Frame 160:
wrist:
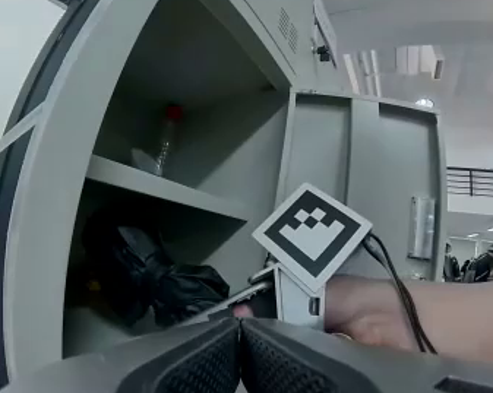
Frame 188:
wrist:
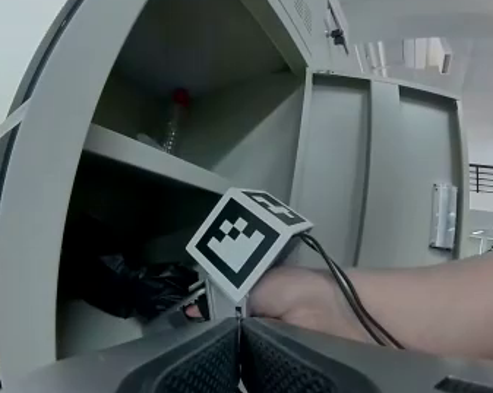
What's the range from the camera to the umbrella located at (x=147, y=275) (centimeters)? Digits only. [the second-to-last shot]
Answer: 20.2
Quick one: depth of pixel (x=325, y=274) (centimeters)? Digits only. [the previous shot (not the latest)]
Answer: 14.0
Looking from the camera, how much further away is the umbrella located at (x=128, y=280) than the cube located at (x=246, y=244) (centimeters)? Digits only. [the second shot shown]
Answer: 5.4
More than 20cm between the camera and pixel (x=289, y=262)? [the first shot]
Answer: No
